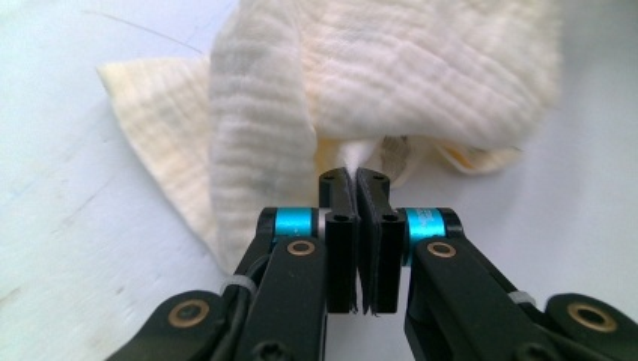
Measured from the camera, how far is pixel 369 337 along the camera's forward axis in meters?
0.127

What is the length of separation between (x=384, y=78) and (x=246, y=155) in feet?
0.195

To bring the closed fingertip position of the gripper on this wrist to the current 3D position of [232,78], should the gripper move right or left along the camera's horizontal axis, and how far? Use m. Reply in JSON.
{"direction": "left", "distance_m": 0.043}

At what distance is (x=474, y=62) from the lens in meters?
0.123

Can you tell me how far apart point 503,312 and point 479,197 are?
0.370 ft

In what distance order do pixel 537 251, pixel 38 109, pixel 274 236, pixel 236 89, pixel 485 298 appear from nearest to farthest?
pixel 485 298, pixel 274 236, pixel 236 89, pixel 537 251, pixel 38 109

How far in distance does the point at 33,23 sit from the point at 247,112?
0.807 ft

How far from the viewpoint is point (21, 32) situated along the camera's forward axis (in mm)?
240

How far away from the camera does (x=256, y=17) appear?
0.114 meters

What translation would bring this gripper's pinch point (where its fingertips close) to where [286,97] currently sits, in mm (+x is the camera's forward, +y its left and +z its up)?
(1, 21, 37)

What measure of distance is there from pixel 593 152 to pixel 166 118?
22.9 centimetres

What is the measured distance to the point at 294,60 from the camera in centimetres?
11.7

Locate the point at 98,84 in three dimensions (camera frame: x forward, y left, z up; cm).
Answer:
(20.8, 14.2, 6.1)

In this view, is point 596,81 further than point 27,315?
Yes

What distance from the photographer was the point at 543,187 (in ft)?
0.521

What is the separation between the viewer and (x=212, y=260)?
14.4 centimetres

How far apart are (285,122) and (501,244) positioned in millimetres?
109

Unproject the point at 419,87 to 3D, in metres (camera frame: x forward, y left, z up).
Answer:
(0.120, -0.037, 0.034)

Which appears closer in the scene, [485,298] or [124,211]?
[485,298]

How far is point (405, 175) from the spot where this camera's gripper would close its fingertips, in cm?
5.6

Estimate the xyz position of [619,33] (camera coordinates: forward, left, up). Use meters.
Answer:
(0.215, -0.198, 0.097)

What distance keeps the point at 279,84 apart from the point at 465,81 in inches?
2.78

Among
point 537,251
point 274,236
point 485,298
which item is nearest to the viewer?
point 485,298

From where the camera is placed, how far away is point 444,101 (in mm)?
123

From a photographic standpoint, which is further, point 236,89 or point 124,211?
point 124,211

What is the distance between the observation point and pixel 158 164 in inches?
6.64

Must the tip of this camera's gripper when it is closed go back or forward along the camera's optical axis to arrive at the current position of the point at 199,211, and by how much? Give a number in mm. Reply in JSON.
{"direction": "forward", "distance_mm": 41}
